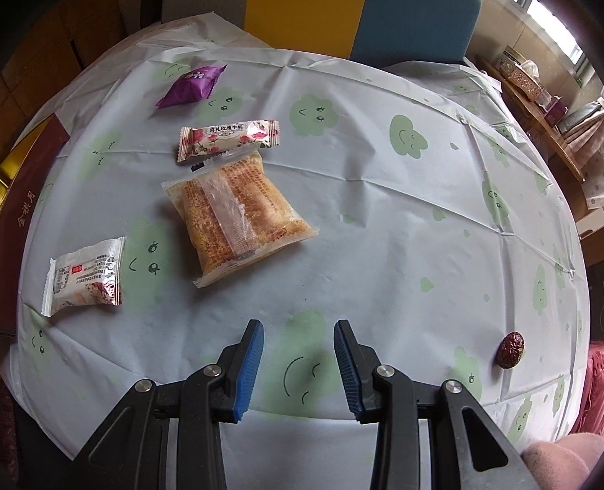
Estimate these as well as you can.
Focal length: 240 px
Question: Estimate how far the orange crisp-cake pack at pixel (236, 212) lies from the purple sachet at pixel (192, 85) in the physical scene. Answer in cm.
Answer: 15.8

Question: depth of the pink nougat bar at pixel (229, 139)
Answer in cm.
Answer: 16.3

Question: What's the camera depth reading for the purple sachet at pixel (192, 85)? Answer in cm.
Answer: 17.2

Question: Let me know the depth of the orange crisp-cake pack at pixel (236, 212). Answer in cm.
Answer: 12.9

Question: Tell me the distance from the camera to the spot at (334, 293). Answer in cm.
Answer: 14.0

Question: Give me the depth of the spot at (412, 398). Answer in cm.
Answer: 5.8

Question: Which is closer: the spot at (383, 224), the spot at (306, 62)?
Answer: spot at (383, 224)

